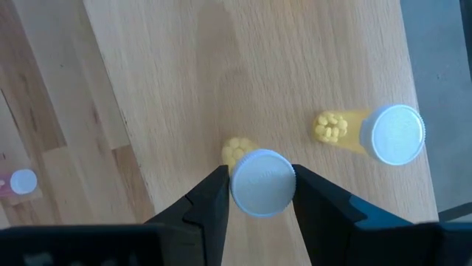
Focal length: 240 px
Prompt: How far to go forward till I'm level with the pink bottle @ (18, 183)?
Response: About 13.3 centimeters, forward only.

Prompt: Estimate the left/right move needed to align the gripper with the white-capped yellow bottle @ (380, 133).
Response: Approximately 4.9 centimeters right.

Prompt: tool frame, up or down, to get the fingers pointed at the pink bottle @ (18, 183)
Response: The gripper should go down.

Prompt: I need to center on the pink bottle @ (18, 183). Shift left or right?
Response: Looks like left.

